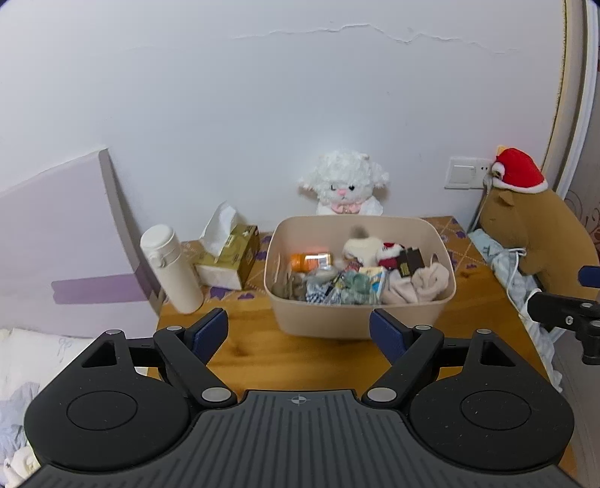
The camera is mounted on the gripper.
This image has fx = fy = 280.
- Which of the spot at (395, 186) and the white lamb plush near (344, 186) is at the greater distance from the camera? Answer in a sentence.
- From the camera's viewpoint, the farther of the spot at (395, 186) and the white lamb plush near (344, 186) is the spot at (395, 186).
- How far is the dark box near (409, 263) from me, looking through this camera? Answer in a sentence.
- Seen from the camera, the dark box near (409, 263) lies at a depth of 43.5 cm.
- How far back from the lens is the purple board near (63, 244)? Answer in a sentence.
- Along the camera's viewing axis, the purple board near (63, 244) is 54.4 cm out.
- Quick one: the white flask near (170, 269) nearer the lens than the small white plush near (362, 248)? Answer yes or no.
- yes
- how far is the white flask near (170, 269) from the red hat near (521, 170) in real life
Answer in a sentence.
- The Euclidean distance from the red hat near (521, 170) to the white flask near (170, 269) measures 79.1 cm.
- Tell me how far into the scene the spot at (146, 40) sits, measured from the camera. Answer in a sentence.
- The camera sees the spot at (146, 40) at a depth of 36.8 cm.
